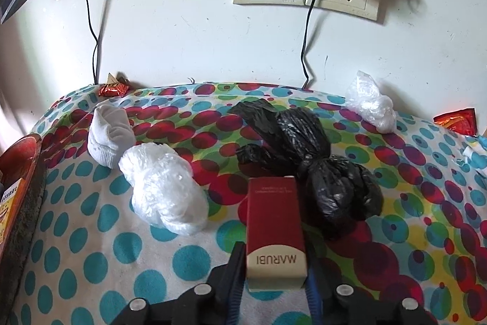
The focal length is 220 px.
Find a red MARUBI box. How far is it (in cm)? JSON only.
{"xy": [274, 225], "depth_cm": 11.0}
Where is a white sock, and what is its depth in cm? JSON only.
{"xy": [109, 138], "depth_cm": 13.7}
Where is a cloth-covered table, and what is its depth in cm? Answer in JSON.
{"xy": [99, 264], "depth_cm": 11.3}
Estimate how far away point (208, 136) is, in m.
0.201
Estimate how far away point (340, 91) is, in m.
0.266
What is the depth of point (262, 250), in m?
0.101
